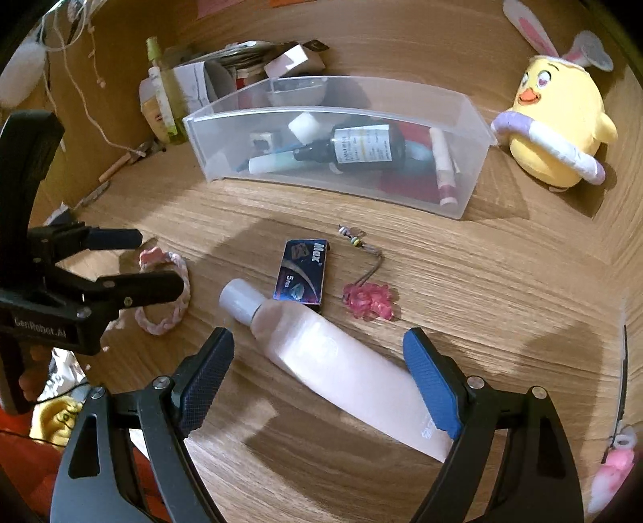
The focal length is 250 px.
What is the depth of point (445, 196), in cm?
16.1
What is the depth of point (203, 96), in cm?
27.7
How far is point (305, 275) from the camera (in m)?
0.142
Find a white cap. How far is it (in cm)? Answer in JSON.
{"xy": [240, 298], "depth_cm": 12.3}
